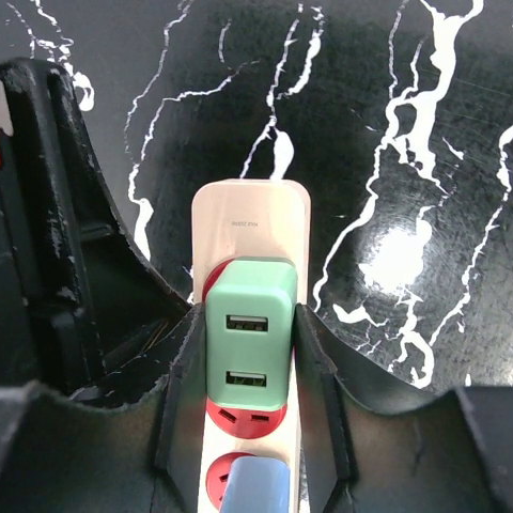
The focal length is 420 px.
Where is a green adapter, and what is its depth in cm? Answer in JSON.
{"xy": [250, 301], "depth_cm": 12.6}
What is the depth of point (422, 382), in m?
0.195
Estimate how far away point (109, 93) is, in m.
0.195
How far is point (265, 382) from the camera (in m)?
0.132
